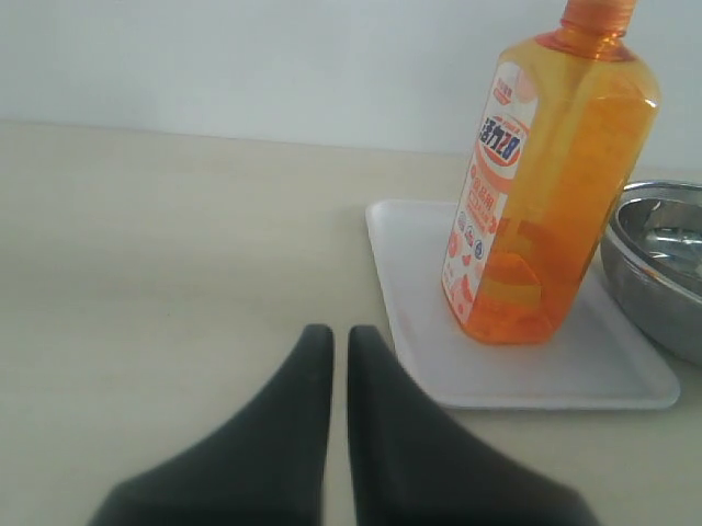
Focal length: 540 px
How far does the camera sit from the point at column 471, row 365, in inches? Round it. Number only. 15
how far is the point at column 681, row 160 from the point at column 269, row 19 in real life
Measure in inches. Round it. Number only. 22
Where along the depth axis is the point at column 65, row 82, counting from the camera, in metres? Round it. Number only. 0.60
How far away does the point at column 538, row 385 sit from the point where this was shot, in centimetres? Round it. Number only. 37
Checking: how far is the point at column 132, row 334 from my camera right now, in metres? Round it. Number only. 0.36
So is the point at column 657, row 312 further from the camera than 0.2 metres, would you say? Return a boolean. true
